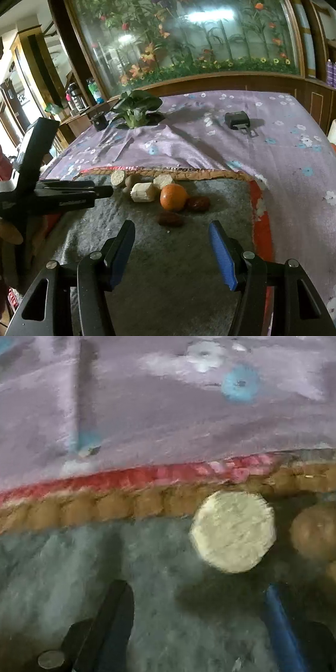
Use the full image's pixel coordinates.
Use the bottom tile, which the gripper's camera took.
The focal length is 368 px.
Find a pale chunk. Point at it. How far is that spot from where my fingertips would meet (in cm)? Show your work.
Where the fingertips would meet: pixel (196, 601), depth ≈ 13.1 cm
Pale chunk: pixel (231, 529), depth ≈ 13.3 cm
Ahead = object depth − fingertip depth = 13.3 − 13.1 = 0.2 cm
Right of the fingertips ≈ 1.3 cm
Down from the fingertips ≈ -2.6 cm
Distance = √(ahead² + right² + down²) = √(0.2² + 1.3² + (-2.6)²) = 2.9 cm
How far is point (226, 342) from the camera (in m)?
0.205
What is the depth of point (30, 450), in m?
0.182
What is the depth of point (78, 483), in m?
0.158
